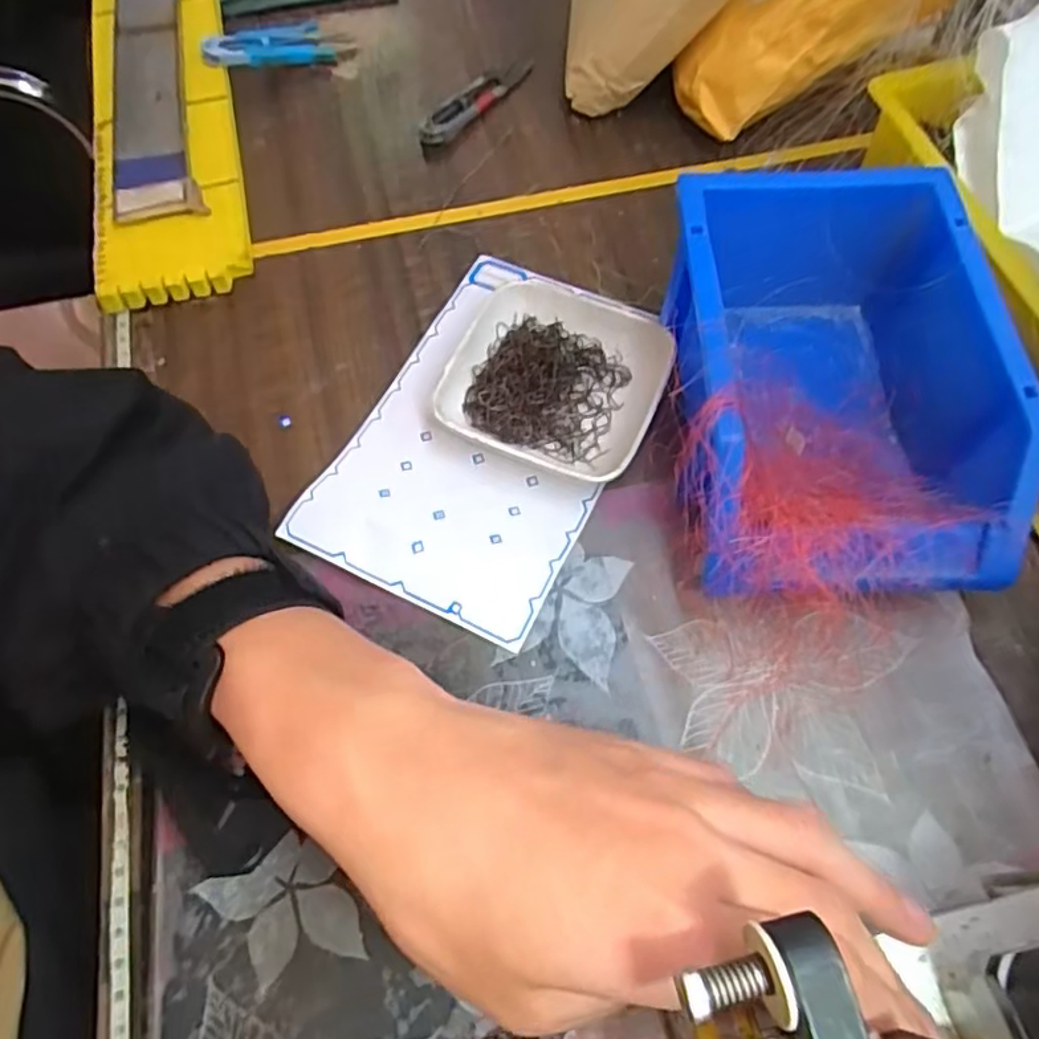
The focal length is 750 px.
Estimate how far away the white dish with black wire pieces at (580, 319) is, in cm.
36.3
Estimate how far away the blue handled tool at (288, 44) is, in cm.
48.6
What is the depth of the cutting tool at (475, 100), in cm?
47.5
